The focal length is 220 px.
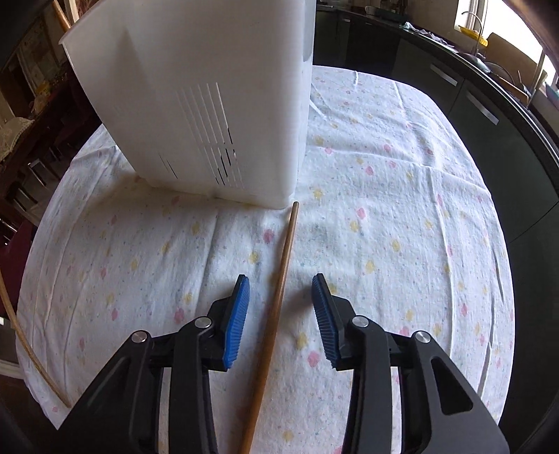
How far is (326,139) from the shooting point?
18.5cm

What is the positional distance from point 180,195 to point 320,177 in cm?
11.3

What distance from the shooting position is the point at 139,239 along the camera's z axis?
0.145 meters

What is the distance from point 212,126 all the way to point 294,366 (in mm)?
135

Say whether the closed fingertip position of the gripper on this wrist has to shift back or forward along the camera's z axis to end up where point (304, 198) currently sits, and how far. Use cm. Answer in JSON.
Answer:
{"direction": "forward", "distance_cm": 2.6}

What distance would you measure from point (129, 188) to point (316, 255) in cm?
18.1

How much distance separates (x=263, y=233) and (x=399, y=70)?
92.6cm

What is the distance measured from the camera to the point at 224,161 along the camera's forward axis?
0.114 metres

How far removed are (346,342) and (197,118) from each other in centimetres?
11.6

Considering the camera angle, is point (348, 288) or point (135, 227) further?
point (135, 227)

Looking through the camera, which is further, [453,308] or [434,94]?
[434,94]

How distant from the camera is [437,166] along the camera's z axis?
0.172 meters

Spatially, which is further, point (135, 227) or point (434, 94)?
point (434, 94)

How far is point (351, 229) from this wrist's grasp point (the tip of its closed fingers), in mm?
64

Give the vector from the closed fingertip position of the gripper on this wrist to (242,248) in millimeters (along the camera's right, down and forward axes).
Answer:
(-24, -25, 10)

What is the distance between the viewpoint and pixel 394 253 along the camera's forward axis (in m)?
0.133

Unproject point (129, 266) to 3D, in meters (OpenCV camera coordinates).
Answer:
(-0.113, 0.027, 0.135)

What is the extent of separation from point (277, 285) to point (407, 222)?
4.25 inches

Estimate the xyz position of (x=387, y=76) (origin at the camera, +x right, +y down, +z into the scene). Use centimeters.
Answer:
(48.9, -68.4, 67.9)

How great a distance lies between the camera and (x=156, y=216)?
0.503 ft

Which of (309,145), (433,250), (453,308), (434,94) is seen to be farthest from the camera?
(434,94)

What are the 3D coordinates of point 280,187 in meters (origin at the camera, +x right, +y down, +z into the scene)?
(0.002, -0.026, 0.126)

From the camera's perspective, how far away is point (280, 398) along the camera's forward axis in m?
0.096

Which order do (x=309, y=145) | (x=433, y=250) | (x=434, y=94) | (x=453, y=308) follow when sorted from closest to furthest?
(x=453, y=308), (x=433, y=250), (x=309, y=145), (x=434, y=94)

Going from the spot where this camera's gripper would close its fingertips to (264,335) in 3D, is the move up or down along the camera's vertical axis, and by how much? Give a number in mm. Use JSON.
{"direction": "down", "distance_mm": 24}

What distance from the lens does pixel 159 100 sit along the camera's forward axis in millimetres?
80

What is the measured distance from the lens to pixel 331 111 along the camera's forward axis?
21.1cm
